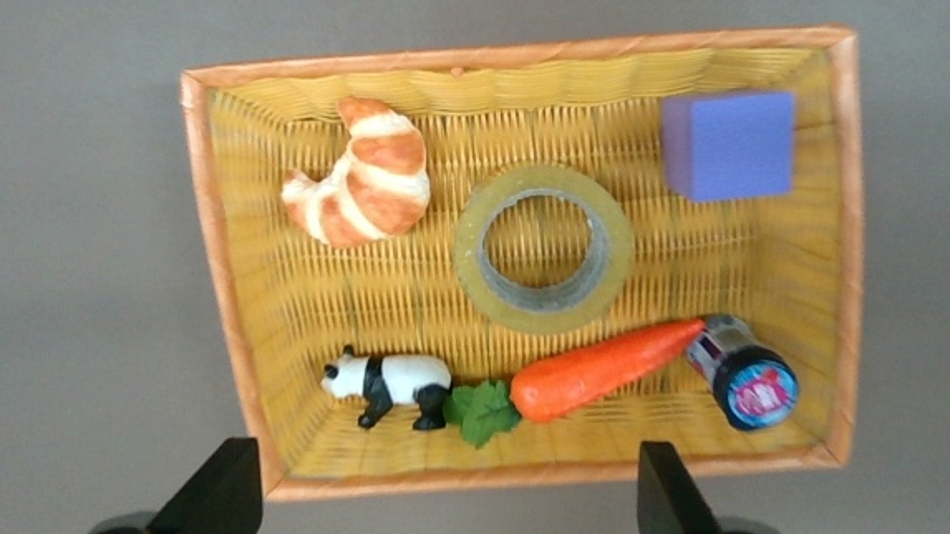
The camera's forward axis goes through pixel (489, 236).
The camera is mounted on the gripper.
Find the displacement vector from the gripper fingertips to the croissant, in meters, with components along the camera axes, x right, y down, z forward.
[-0.062, -0.087, 0.234]
from the fingertips to the tape, what's the x, y, z offset in meters? axes are x right, y down, z forward.
[0.056, -0.016, 0.256]
